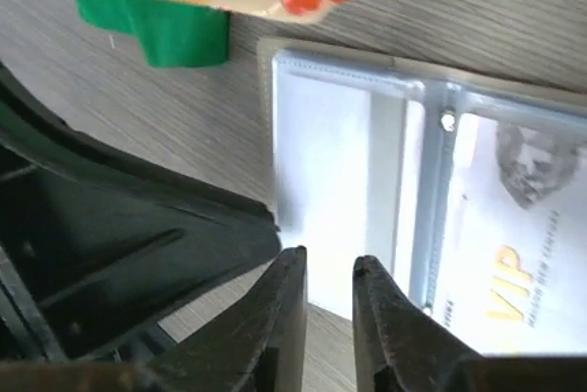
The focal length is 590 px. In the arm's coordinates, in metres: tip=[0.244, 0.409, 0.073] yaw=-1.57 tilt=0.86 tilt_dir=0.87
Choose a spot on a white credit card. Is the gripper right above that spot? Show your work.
White credit card: pixel (553, 196)
Where the gripper would land: (431, 210)
Error right in the picture: about 0.036 m
Error up in the picture: about 0.013 m
Picture right, in the arm's axes = (cos(yaw), sin(yaw)) = (cos(-1.57), sin(-1.57)) = (0.001, -1.000)
Picture up, in the arm's axes = (-sin(yaw), cos(yaw)) = (1.000, 0.001)
Move = error right * picture right + error up * picture up = 0.036 * (0.001, -1.000) + 0.013 * (1.000, 0.001) = (0.013, -0.036) m
Target = tip + move = (0.244, 0.409) + (0.013, -0.036) = (0.257, 0.373) m
Length of the move = sqrt(0.013^2 + (-0.036)^2) = 0.038 m
Lined up (within 0.02 m)? 0.038 >= 0.02, so no
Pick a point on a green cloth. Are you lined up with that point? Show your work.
Green cloth: pixel (179, 32)
Where the gripper would land: (431, 210)
Error right in the picture: about -0.119 m
Error up in the picture: about 0.047 m
Picture right, in the arm's axes = (cos(yaw), sin(yaw)) = (cos(-1.57), sin(-1.57)) = (0.001, -1.000)
Picture up, in the arm's axes = (-sin(yaw), cos(yaw)) = (1.000, 0.001)
Move = error right * picture right + error up * picture up = -0.119 * (0.001, -1.000) + 0.047 * (1.000, 0.001) = (0.047, 0.119) m
Target = tip + move = (0.244, 0.409) + (0.047, 0.119) = (0.291, 0.528) m
Length of the move = sqrt(0.047^2 + 0.119^2) = 0.128 m
Lined up (within 0.02 m)? 0.128 >= 0.02, so no
